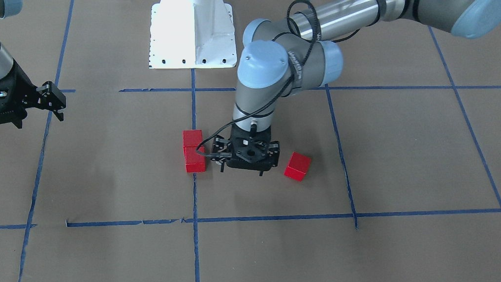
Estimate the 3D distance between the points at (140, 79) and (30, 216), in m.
0.48
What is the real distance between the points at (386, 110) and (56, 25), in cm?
104.6
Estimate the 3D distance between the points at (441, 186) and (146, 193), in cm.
77.5
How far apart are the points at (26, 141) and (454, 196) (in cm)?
113.8
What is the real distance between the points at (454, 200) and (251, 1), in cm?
87.2
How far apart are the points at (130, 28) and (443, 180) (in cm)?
102.1
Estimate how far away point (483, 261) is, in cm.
82.1
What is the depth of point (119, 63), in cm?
102.3
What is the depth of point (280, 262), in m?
0.81
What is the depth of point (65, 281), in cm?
76.3
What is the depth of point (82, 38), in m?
1.06
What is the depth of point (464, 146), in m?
0.96
